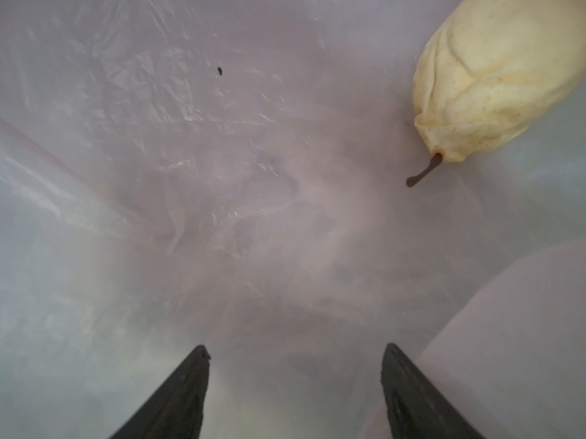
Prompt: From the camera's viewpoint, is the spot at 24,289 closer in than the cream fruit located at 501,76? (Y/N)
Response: N

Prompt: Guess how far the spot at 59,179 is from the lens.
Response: 15 centimeters

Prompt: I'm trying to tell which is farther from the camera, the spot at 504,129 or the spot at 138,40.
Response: the spot at 138,40

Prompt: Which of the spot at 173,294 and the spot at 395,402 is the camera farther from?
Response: the spot at 173,294

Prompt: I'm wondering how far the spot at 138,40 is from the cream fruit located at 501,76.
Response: 21 centimeters

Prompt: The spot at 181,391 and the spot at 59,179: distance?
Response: 16 centimeters

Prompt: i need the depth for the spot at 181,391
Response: 7 centimeters

